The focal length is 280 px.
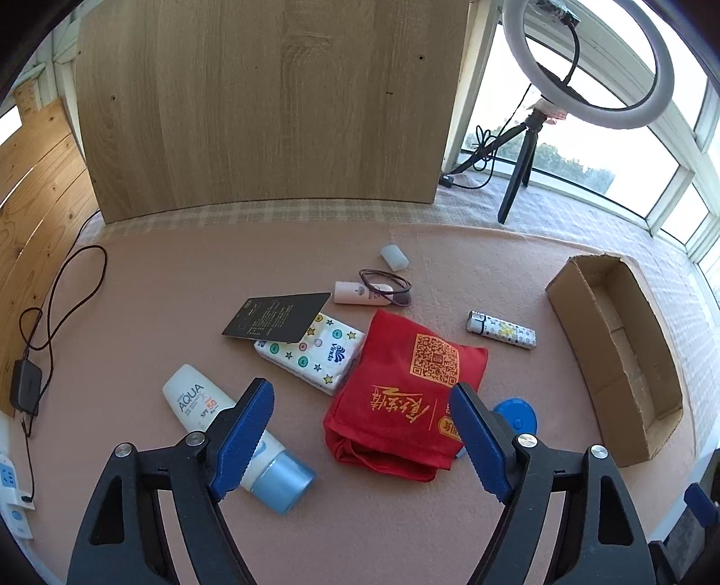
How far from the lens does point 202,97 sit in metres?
0.225

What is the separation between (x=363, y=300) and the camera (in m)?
0.260

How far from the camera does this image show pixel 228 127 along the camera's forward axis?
26.4cm

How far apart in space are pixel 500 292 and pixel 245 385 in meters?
0.286

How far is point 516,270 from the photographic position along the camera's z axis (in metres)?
0.321

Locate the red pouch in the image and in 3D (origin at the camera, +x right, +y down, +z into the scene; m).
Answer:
[401, 392], at (0.027, 0.056, 0.177)

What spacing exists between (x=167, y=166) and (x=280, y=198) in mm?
180

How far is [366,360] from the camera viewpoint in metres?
0.204

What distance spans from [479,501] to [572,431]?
0.132 meters

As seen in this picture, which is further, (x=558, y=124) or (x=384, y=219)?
(x=558, y=124)

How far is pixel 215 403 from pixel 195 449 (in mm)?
136

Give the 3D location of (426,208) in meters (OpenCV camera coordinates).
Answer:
(0.093, -0.142, 0.371)

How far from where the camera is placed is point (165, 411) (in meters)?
0.190

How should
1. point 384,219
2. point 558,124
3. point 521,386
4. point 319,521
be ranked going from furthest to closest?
point 558,124 > point 384,219 > point 521,386 > point 319,521

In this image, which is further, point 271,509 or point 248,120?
point 248,120

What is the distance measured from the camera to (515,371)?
0.799 feet

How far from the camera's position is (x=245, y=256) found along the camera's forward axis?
0.958 ft

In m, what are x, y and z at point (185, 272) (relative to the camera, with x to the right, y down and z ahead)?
(-0.204, -0.040, 0.273)
